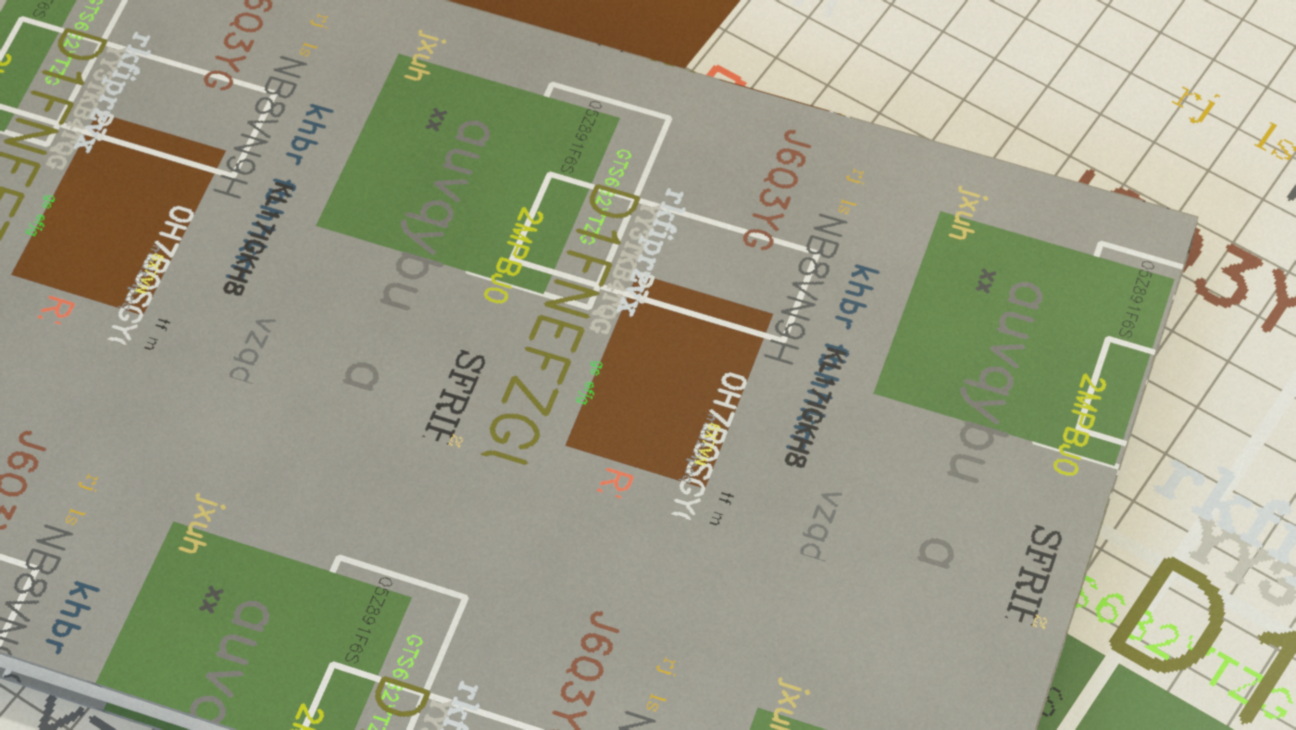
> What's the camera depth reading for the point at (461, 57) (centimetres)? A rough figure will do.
61
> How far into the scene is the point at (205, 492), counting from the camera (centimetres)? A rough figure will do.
57
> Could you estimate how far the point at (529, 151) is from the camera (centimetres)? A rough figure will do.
60
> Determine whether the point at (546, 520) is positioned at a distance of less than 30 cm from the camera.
No
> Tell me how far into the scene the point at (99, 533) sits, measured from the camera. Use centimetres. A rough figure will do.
56
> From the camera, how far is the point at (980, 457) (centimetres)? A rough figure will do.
57
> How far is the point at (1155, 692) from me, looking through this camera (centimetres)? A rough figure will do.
56
